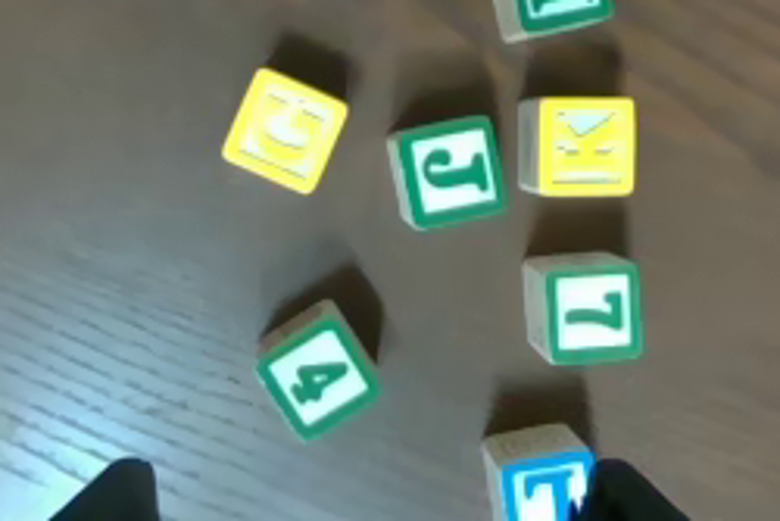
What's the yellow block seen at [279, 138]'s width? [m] Approximately 0.031 metres
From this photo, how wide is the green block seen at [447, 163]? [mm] Approximately 32 millimetres
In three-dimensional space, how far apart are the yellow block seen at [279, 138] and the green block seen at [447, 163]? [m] Approximately 0.052 metres
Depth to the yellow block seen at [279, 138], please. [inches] Approximately 12.0 inches
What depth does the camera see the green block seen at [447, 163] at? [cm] Approximately 31.0 centimetres
